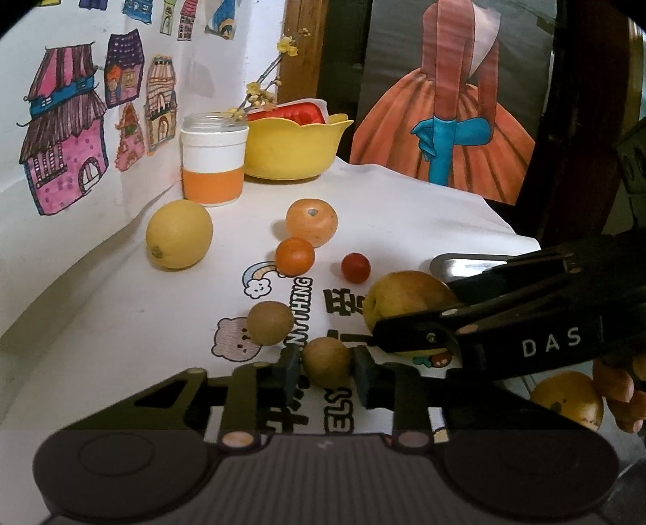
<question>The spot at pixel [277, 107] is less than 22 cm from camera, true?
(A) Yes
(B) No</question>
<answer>B</answer>
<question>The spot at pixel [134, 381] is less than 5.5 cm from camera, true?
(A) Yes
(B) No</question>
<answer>B</answer>
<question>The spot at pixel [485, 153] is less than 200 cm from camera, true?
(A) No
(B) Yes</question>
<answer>B</answer>
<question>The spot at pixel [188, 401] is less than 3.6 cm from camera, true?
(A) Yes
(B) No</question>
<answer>B</answer>
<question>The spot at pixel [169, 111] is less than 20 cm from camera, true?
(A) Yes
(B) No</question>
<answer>B</answer>
